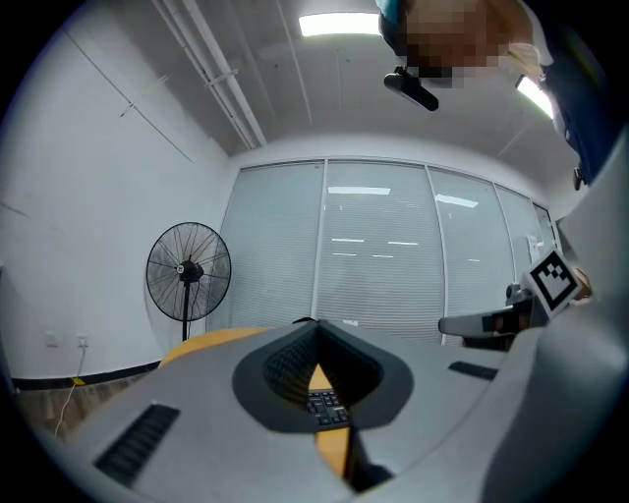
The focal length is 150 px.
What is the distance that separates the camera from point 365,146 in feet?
3.80

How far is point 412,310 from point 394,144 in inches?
56.75

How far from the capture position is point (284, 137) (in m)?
1.30

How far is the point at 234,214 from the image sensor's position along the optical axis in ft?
3.88

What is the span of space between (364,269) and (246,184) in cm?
124.9

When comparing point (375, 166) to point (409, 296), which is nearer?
point (409, 296)

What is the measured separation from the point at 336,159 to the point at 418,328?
57.37 inches

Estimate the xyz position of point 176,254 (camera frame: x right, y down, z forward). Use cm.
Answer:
(-87.6, 3.1, 73.7)

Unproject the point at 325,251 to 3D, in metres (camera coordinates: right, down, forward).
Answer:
(0.075, 0.007, 1.016)

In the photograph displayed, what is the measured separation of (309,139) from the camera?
1250mm

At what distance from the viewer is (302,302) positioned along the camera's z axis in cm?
96.3

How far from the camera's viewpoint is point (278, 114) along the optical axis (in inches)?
56.33

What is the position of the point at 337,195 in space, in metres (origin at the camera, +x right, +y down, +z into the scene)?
(0.174, -0.416, 1.094)

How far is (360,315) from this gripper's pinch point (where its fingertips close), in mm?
917

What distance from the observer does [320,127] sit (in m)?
1.28

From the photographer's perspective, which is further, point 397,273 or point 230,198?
point 230,198

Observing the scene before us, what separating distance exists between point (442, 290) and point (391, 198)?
77.6 centimetres

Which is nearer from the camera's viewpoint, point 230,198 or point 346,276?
point 346,276

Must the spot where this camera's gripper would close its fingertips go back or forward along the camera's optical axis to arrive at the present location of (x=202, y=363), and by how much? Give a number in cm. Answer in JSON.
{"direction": "back", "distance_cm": 6.1}

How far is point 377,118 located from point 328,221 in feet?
4.59

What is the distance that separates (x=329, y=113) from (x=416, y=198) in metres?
1.35

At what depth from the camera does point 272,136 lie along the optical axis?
133.5 centimetres

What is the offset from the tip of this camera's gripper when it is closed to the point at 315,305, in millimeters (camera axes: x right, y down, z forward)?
(-1, 312, 838)

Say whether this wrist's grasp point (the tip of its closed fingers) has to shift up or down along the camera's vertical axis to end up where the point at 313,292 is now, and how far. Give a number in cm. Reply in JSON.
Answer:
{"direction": "down", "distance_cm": 23.0}

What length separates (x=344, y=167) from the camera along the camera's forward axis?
1143 mm
